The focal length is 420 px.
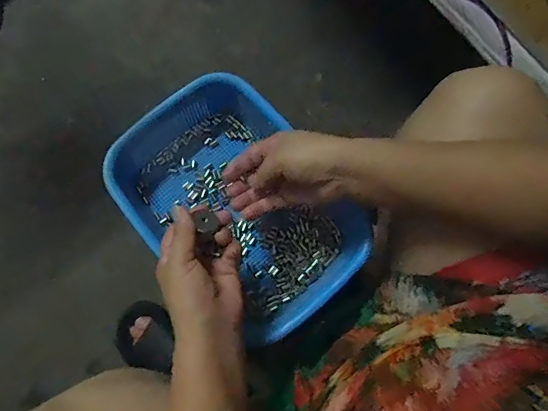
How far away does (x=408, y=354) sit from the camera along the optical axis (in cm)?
41.1

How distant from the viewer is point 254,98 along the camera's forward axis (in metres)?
0.501

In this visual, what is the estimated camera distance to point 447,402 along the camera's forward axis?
0.317 m

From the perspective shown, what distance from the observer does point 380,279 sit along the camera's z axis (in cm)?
50.2

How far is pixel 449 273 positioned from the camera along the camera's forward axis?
459 millimetres

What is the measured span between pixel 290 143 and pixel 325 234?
0.166 m

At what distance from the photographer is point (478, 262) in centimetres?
44.4

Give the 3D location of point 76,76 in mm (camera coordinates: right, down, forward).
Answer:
(-424, -277, 876)

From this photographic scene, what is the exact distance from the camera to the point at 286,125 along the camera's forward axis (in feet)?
1.630

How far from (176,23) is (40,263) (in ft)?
1.902

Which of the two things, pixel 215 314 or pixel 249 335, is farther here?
pixel 249 335

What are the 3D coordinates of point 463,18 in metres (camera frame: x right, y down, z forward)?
(0.218, -0.217, 0.508)

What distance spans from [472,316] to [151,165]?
39.7 cm

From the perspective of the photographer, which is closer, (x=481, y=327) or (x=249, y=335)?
(x=481, y=327)

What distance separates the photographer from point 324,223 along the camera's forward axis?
0.538 meters

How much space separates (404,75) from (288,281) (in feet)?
1.602

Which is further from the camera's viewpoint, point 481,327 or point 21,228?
point 21,228

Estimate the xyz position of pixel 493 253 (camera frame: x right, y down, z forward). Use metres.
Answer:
(0.216, 0.048, 0.436)

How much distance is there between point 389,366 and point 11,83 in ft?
2.876

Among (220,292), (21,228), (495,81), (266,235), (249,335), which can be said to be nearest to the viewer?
(220,292)

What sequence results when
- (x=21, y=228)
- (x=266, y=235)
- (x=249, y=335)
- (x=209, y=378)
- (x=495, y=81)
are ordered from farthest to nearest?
(x=21, y=228) > (x=266, y=235) > (x=249, y=335) > (x=495, y=81) > (x=209, y=378)

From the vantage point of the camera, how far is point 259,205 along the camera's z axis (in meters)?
0.452

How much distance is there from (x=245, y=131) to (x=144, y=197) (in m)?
0.156
